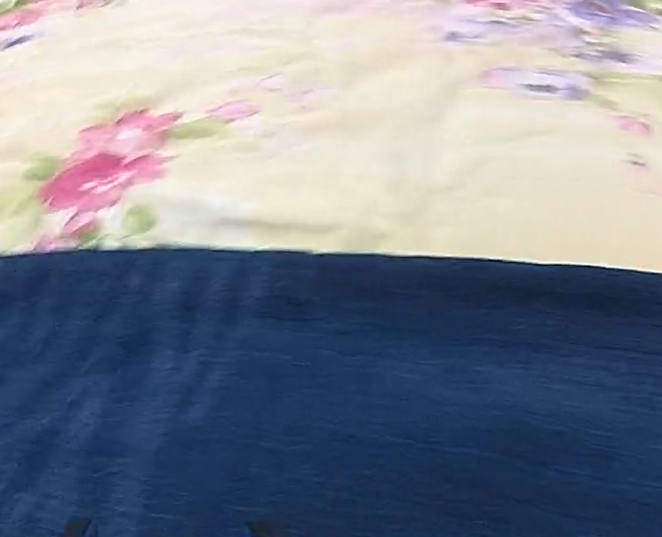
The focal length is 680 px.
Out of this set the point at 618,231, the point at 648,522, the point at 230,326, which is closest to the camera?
the point at 648,522

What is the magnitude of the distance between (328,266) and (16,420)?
139 millimetres

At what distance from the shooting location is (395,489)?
0.198 metres

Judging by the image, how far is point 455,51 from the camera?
520mm

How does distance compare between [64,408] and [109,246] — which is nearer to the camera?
[64,408]

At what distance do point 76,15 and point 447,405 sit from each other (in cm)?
73.8

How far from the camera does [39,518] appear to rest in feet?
0.604

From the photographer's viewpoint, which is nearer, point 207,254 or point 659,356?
point 659,356

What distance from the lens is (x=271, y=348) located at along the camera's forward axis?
0.837ft

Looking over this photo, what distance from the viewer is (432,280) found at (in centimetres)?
27.1

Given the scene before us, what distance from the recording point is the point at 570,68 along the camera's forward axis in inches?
19.19

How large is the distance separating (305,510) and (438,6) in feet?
1.805

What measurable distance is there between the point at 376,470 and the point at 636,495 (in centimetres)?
8.3

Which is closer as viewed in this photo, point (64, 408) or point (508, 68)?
point (64, 408)

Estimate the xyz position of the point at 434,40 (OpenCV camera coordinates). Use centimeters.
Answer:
(9.2, -18.9, 54.3)

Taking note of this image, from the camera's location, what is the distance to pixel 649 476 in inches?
7.49

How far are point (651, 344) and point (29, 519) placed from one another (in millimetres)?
226

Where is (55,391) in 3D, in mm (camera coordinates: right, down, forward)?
(-103, 45, 240)

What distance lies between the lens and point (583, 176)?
0.359 metres

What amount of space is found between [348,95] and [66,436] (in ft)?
1.037

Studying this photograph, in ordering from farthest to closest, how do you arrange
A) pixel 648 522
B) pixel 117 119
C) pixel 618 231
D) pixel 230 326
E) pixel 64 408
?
pixel 117 119
pixel 618 231
pixel 230 326
pixel 64 408
pixel 648 522

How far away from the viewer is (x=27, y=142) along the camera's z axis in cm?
45.1

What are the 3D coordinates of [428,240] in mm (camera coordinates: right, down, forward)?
(46, -14, 320)
